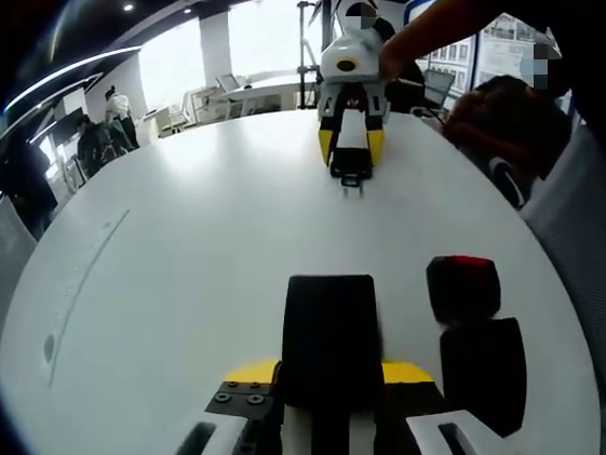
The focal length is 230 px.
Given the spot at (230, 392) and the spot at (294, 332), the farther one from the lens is the spot at (294, 332).
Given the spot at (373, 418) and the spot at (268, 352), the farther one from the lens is the spot at (268, 352).
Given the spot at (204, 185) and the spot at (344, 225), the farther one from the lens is the spot at (204, 185).
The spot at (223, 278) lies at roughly 6.7 in from the camera.
